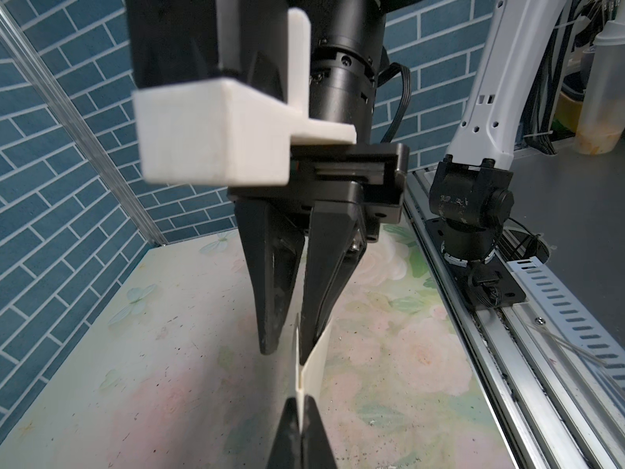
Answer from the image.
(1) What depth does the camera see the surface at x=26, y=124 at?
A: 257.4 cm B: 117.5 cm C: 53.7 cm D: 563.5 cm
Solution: C: 53.7 cm
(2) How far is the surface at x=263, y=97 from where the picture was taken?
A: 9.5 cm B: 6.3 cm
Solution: B: 6.3 cm
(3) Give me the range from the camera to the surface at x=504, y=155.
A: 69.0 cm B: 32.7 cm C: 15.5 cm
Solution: B: 32.7 cm
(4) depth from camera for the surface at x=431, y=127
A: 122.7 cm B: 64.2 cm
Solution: B: 64.2 cm
